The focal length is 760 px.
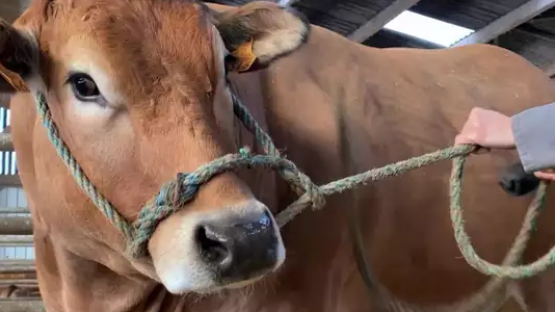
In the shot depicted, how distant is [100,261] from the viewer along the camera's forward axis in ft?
5.55

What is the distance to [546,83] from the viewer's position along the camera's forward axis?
2.74 meters

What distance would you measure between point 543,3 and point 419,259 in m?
3.86

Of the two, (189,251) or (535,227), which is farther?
(535,227)

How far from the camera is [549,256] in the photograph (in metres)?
1.53

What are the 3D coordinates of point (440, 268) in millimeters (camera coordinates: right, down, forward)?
(465, 322, 2166)

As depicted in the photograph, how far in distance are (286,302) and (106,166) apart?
1.72ft

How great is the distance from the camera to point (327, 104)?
204 cm

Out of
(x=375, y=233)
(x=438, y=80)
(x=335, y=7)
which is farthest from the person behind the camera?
(x=335, y=7)

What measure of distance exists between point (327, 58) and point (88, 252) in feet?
3.00

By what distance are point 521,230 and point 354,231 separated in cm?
51

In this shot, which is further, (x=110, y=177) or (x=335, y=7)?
(x=335, y=7)

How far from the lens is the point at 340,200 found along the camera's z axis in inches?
74.6

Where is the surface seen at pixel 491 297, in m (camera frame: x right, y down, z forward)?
(0.66, 0.44, 2.35)

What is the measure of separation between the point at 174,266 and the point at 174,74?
1.22ft

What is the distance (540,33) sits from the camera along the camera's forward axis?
255 inches

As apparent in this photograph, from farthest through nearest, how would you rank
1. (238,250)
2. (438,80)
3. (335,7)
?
(335,7)
(438,80)
(238,250)

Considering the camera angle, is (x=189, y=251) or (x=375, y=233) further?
(x=375, y=233)

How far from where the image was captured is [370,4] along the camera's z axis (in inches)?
255

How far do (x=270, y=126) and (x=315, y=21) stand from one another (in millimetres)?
5414

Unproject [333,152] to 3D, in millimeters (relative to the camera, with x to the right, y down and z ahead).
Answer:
(142, -9, 1941)

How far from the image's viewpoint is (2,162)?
455 inches

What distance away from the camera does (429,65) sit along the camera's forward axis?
2.58 meters
